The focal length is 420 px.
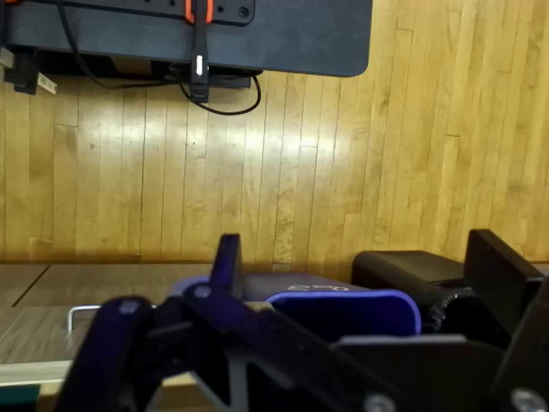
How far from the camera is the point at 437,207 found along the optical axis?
143.2 centimetres

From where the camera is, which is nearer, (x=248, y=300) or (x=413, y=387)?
(x=413, y=387)

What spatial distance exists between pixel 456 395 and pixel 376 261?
1214 millimetres

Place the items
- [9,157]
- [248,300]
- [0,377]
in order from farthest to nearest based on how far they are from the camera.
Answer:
[9,157], [248,300], [0,377]

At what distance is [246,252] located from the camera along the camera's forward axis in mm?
1277

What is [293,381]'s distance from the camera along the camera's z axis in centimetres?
7.9

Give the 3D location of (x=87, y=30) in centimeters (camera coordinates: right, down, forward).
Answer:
(-19.0, -17.9, 42.8)

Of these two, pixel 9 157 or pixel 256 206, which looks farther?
pixel 256 206

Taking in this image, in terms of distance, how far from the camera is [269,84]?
48.10 inches

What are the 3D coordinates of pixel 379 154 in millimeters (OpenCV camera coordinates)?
(337, -166, 1346)

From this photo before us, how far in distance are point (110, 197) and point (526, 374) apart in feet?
3.865

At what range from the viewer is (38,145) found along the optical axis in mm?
1079

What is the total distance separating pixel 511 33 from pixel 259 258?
1.121 metres

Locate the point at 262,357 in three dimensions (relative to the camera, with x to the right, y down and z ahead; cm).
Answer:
(-0.3, 3.1, 8.6)

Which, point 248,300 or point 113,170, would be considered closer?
point 248,300

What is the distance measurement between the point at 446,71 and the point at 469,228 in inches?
21.29

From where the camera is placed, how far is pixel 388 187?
137.2cm

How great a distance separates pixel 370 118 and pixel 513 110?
54.5 centimetres

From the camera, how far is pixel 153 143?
1.159 meters

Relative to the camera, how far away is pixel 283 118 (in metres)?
1.248

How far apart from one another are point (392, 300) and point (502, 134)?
2.852 ft

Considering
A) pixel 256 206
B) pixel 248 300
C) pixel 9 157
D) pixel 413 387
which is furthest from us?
pixel 256 206

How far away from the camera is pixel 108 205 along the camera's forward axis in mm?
1146
